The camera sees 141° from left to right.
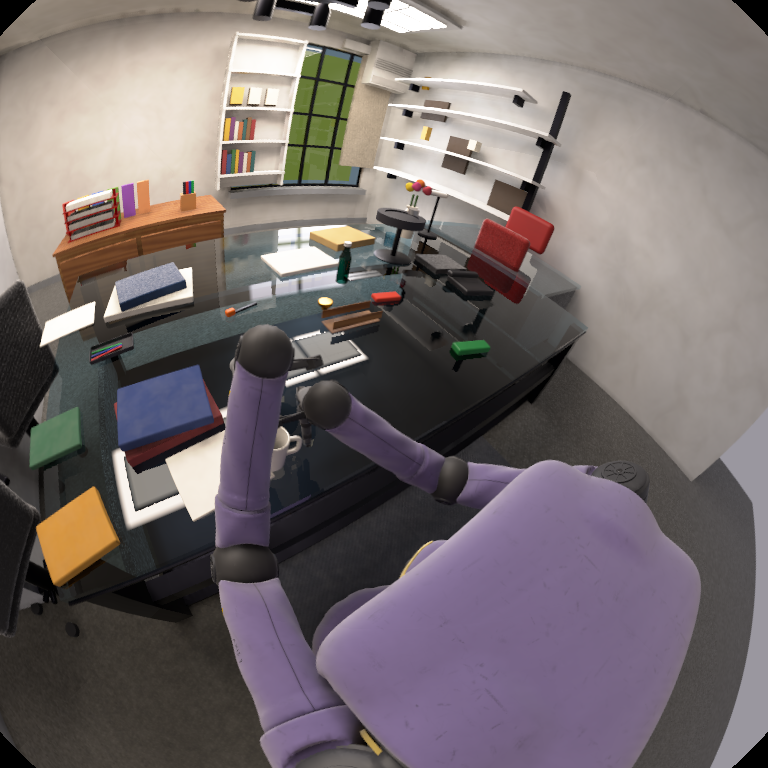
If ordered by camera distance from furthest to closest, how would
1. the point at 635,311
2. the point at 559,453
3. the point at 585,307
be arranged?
the point at 585,307 > the point at 635,311 > the point at 559,453

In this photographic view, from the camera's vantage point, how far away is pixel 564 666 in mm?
150

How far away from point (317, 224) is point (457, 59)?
3.15 meters

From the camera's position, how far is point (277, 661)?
0.656ft

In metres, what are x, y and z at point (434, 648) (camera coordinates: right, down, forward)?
(0.039, 0.202, 0.176)

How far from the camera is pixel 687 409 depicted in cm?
196.0

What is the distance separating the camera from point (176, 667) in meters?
0.66

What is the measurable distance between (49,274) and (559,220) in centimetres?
572.0

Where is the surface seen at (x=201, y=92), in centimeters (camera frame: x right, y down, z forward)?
(-199.0, -317.8, 190.5)

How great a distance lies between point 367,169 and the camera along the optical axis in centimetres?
399.1

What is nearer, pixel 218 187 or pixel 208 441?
pixel 208 441

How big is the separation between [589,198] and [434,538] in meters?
3.12

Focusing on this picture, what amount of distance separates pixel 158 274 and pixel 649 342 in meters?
3.63

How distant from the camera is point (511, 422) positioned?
6.718 feet

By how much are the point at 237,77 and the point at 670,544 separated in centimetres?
428.4

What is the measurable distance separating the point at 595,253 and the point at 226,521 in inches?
129.70

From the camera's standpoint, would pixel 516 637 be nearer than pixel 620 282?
Yes

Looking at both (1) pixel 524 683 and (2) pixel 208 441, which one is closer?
(1) pixel 524 683

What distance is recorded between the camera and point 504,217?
8.375 feet

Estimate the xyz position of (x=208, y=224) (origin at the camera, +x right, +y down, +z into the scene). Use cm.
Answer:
(-129.8, -118.0, 185.0)

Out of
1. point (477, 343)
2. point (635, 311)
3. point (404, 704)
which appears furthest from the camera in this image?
point (635, 311)

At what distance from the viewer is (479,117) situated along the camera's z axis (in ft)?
7.30

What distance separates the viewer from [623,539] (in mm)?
243
